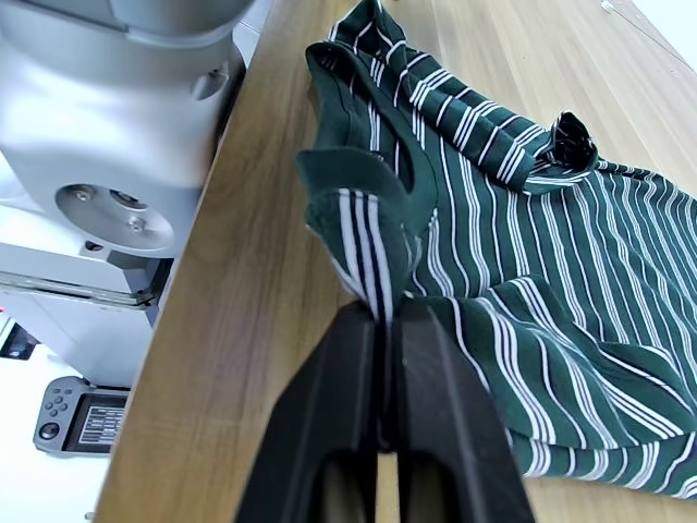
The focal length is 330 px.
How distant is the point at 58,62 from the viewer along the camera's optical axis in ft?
0.356

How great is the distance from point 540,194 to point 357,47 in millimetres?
168

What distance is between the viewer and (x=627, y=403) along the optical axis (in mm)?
166

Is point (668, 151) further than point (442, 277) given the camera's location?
Yes

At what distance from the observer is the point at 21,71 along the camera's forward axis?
0.374 ft

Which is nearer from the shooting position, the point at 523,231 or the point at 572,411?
the point at 572,411

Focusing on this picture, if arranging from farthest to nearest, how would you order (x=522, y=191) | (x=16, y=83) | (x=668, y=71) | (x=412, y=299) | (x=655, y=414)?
(x=668, y=71) → (x=522, y=191) → (x=655, y=414) → (x=16, y=83) → (x=412, y=299)

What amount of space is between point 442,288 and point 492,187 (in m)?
0.106

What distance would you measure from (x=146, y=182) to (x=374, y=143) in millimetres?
120

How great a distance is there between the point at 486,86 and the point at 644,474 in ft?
1.018

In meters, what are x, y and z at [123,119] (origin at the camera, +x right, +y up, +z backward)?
(-0.096, 0.066, -0.135)

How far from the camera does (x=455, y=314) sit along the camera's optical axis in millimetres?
145

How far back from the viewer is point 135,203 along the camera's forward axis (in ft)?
0.602

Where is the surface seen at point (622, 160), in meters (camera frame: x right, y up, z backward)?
(0.277, 0.126, -0.345)

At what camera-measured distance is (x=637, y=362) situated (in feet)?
0.590

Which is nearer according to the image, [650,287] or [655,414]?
[655,414]

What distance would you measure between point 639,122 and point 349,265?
21.11 inches

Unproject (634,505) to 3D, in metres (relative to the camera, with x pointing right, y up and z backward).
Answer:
(0.133, -0.108, -0.155)

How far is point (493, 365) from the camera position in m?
0.139

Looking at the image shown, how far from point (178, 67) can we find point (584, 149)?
269mm

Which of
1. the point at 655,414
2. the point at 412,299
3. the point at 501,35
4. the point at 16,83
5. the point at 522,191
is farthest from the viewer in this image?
the point at 501,35

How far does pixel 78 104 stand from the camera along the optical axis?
0.127m

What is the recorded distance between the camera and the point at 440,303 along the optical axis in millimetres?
146
